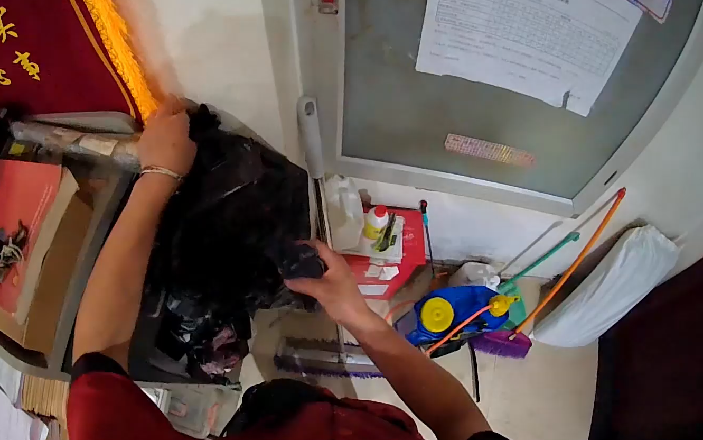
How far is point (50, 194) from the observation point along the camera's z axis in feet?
0.905

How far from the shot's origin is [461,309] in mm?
1108

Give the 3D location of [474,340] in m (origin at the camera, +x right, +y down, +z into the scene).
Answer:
(0.585, 0.550, 1.361)

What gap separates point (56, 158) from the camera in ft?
1.143

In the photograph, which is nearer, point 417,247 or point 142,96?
point 142,96

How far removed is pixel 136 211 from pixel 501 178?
1.900 ft

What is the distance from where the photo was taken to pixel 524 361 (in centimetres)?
132.4

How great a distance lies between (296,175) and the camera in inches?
18.80

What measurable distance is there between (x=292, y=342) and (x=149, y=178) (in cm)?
108.5

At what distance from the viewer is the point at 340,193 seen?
33.53 inches

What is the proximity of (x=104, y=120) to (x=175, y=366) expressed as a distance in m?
0.698

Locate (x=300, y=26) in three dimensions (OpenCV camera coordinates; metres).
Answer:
(-0.057, -0.247, 0.361)

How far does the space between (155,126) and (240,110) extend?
112 millimetres

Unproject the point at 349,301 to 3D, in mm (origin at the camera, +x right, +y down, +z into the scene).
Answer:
(-1, 97, 383)

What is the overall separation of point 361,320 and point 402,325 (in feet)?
3.693

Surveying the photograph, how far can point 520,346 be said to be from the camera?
131.3 centimetres

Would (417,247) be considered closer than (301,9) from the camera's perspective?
No

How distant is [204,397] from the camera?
973 millimetres

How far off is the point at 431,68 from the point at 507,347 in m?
1.386

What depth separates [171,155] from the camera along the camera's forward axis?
0.322 metres
